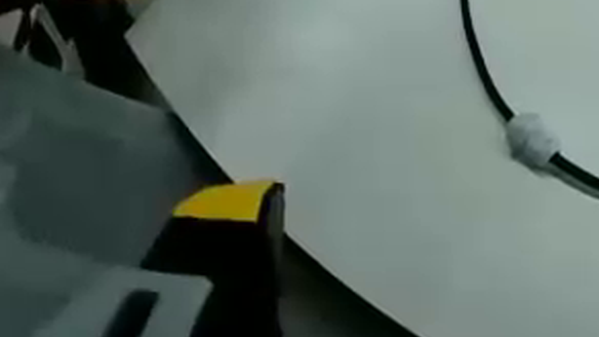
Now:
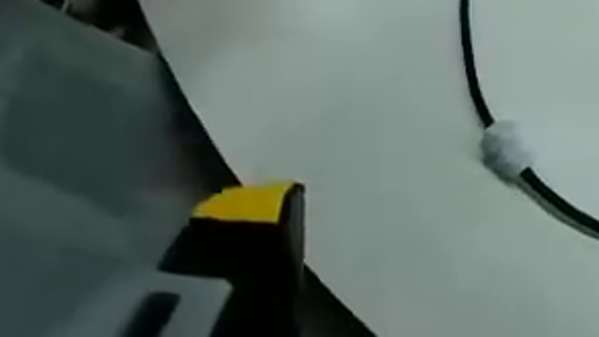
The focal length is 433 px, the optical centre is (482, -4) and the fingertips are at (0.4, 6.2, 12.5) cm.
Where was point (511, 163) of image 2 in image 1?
[539, 151]
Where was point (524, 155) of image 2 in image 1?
[549, 141]
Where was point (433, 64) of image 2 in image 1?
[444, 71]
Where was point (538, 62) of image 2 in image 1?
[548, 54]
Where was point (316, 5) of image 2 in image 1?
[320, 34]
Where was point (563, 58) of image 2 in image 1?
[571, 47]
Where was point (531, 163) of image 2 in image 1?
[558, 148]
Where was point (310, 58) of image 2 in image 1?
[321, 86]
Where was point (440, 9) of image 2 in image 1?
[442, 19]
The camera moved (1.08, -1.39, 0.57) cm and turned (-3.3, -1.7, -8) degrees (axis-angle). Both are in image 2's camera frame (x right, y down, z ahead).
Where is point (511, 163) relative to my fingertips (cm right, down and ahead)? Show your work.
Same point in image 1: (539, 151)
Lens distortion: small
With the camera's turn undone = (539, 151) rotated by (3.3, 1.7, 8) degrees = (531, 131)
Disparity in y = 131 - 163 = -32 px
Pixels from centre = 131 - (-4) = 135 px
Depth = (focal length × move down - pixels from centre × move ahead) / disparity = (433 × (-1.39) - 135 × 0.57) / (-32) = (-601.87 - 76.95) / (-32) = -678.82 / (-32) = 21.2 cm
Right of the camera ≈ 1.5 cm
Down from the camera ≈ 8.6 cm
Offset = (right, down, depth) - fingertips = (1.5, 8.6, 21.2) - (0.4, 6.2, 12.5) = (1.1, 2.4, 8.7) cm
Between the fingers? no
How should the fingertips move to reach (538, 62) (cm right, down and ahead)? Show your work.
Same point in image 1: (548, 54)
Lens distortion: small
With the camera's turn undone = (548, 54) rotated by (3.3, 1.7, 8) degrees = (554, 39)
Disparity in y = 39 - 62 = -23 px
Pixels from centre = 39 - (-4) = 43 px
Depth = (focal length × move down - pixels from centre × move ahead) / disparity = (433 × (-1.39) - 43 × 0.57) / (-23) = (-601.87 - 24.51) / (-23) = -626.38 / (-23) = 27.2 cm
Right of the camera = (x - centre x) × depth / focal length = (538 - 482) × 27.2 / 433 = 3.5 cm
Down from the camera = (y - centre y) × depth / focal length = (62 - (-4)) × 27.2 / 433 = 4.1 cm
Offset = (right, down, depth) - fingertips = (3.5, 4.1, 27.2) - (0.4, 6.2, 12.5) = (3.1, -2.1, 14.7) cm
Between the fingers? no
